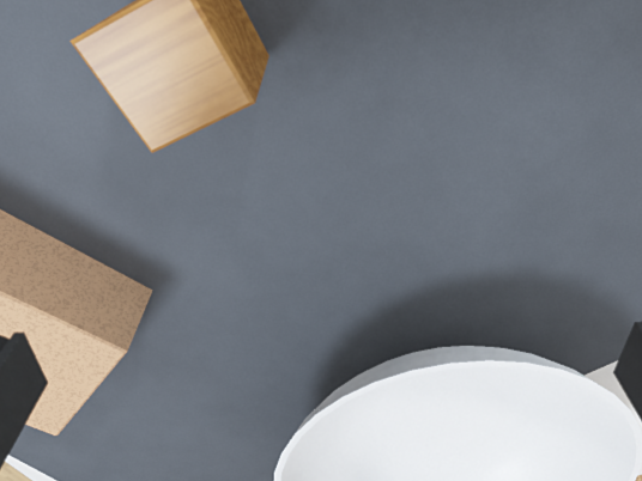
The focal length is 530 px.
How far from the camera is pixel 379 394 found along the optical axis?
26.0 centimetres

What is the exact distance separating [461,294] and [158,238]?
130 millimetres

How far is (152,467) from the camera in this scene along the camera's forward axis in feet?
0.983

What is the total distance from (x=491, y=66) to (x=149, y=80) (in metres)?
0.110

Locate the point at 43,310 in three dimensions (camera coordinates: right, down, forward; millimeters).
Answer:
(-96, 24, 187)

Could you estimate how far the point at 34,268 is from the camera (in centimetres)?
19.6

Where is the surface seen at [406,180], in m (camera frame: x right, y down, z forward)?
(0.033, -0.023, 0.199)

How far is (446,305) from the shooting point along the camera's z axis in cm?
23.3

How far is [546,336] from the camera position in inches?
9.62

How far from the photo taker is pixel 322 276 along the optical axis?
22.4 centimetres

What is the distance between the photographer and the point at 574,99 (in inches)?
7.14

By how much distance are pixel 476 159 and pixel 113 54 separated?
0.126 metres

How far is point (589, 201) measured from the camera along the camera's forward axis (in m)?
0.204

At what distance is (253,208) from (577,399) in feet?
0.563
